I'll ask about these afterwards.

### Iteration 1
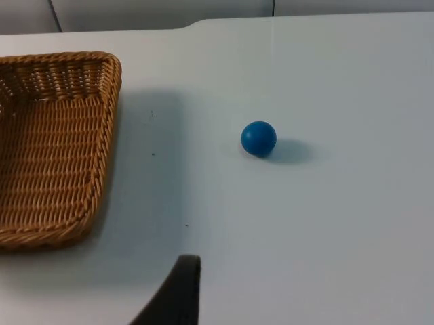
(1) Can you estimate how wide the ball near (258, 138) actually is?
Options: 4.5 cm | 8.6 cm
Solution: 4.5 cm

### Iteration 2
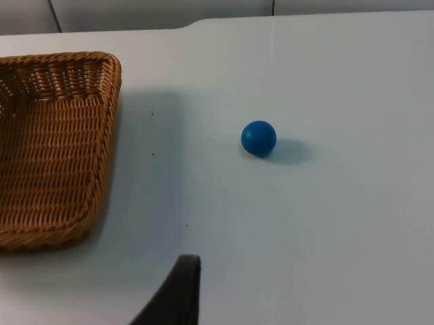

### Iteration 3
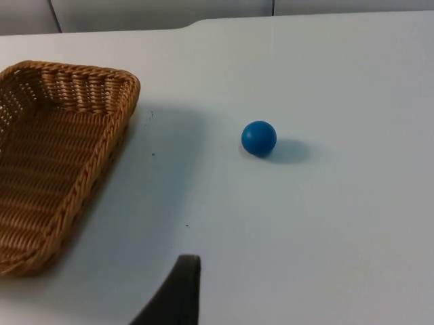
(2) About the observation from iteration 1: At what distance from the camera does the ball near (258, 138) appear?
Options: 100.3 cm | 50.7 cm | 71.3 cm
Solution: 50.7 cm

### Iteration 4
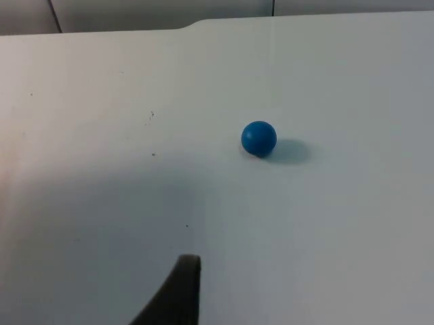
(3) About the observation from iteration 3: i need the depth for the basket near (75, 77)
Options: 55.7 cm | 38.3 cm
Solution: 55.7 cm
